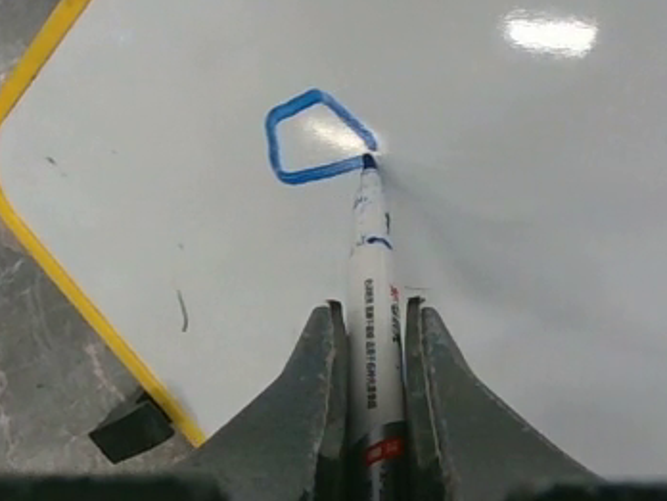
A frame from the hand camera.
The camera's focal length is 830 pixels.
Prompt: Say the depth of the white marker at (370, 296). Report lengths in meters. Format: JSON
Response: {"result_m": 0.14}

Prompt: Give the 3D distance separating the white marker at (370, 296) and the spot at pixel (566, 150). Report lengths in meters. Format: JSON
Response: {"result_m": 0.06}

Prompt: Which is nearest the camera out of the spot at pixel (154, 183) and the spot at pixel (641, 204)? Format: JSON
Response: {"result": "spot at pixel (641, 204)"}

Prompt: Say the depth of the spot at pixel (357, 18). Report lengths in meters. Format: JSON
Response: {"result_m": 0.18}

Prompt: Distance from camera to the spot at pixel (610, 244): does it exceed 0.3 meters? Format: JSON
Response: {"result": false}

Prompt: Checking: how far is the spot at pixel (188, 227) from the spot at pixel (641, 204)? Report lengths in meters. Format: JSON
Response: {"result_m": 0.12}

